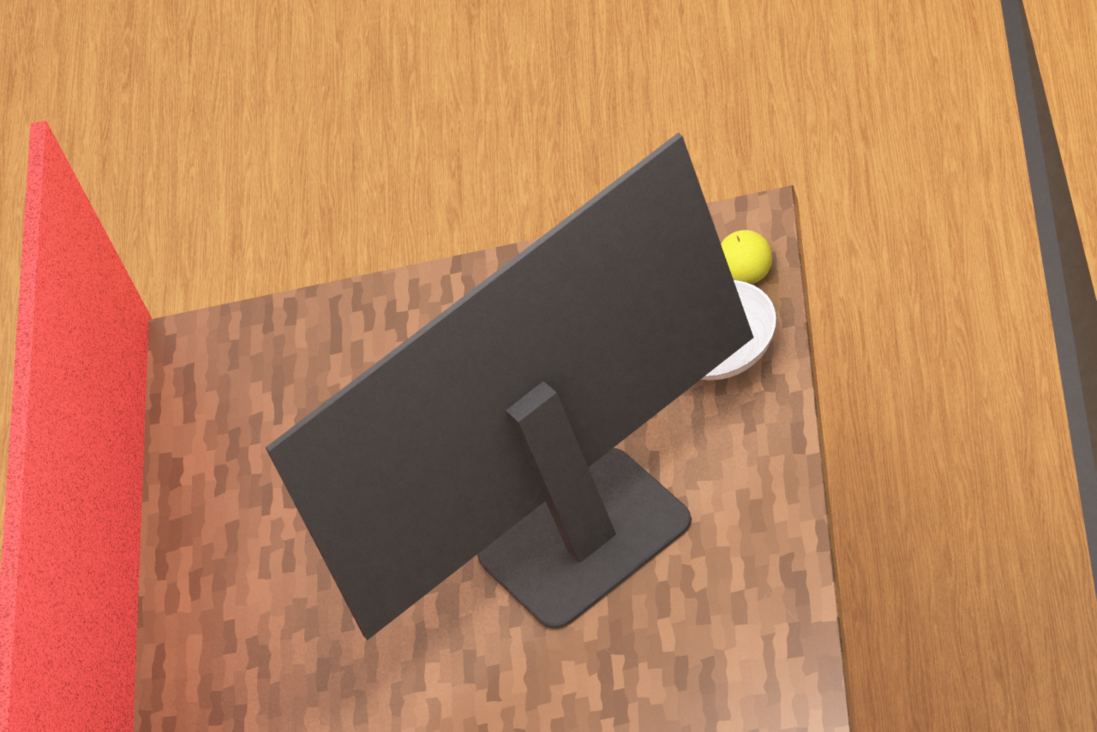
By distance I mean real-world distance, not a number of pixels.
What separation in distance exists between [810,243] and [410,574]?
63.46 inches

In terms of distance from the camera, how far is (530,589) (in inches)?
178.79

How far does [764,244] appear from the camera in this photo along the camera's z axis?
473.0 cm

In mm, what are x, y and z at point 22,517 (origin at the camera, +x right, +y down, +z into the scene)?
(-583, 168, 4335)

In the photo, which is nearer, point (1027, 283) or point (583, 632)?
point (583, 632)

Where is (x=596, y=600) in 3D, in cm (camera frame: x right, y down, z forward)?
(5.5, 27.0, 451.0)

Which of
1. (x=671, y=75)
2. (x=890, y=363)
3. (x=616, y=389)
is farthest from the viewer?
(x=671, y=75)

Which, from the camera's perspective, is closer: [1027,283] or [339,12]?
[1027,283]

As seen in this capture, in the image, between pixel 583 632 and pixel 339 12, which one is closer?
pixel 583 632

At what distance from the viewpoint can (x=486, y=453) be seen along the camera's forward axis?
4384 millimetres

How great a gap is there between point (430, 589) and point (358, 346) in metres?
0.51

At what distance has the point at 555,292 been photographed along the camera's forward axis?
4.31 m

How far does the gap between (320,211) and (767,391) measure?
5.523ft

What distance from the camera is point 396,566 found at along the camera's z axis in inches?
172.97

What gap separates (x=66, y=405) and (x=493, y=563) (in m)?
0.53

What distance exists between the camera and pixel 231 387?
4.88 m

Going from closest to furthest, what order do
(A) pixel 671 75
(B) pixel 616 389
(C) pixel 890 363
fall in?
(B) pixel 616 389
(C) pixel 890 363
(A) pixel 671 75

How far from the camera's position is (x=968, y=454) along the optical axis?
554.5 centimetres

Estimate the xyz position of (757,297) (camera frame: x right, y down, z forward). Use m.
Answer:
(0.251, -0.082, 4.700)

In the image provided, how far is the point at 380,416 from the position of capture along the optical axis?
4.24 metres

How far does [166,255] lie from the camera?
20.398 ft

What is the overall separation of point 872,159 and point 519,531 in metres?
1.53

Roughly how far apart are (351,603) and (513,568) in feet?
0.85
